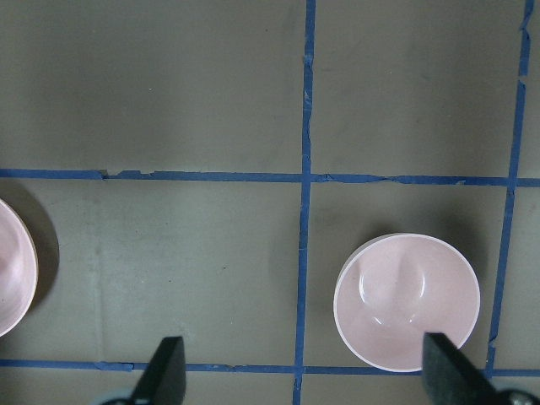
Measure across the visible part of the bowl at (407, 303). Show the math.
Physical size ≈ 14.8 cm
Edge pixels: (333, 302), (479, 302)
Size in pixels = 479 - 333 = 146 px
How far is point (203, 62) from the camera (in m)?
0.427
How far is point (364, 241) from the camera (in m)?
0.459
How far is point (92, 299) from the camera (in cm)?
47.0
